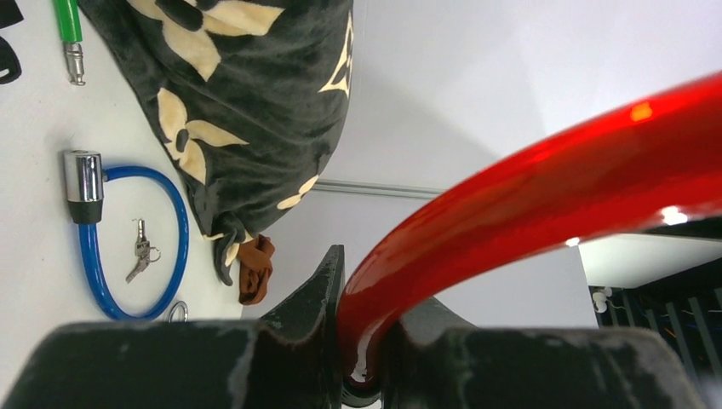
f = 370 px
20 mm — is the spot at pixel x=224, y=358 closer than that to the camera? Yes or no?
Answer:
No.
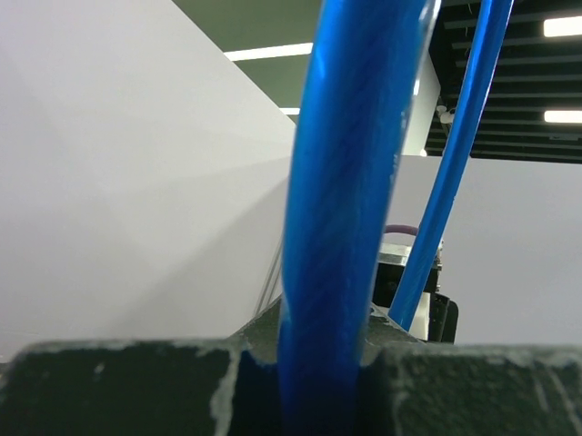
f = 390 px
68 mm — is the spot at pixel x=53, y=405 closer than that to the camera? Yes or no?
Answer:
Yes.
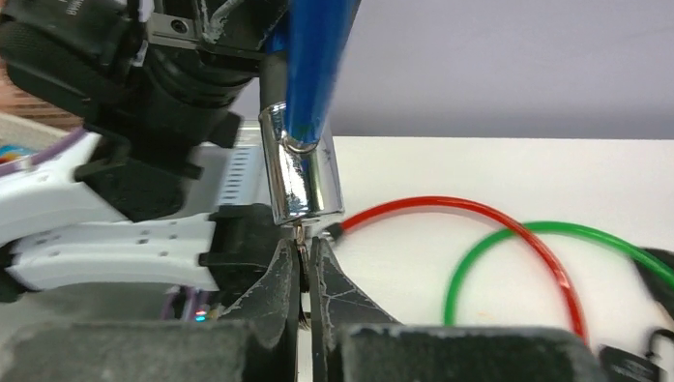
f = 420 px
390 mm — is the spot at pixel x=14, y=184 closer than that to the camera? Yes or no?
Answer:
Yes.
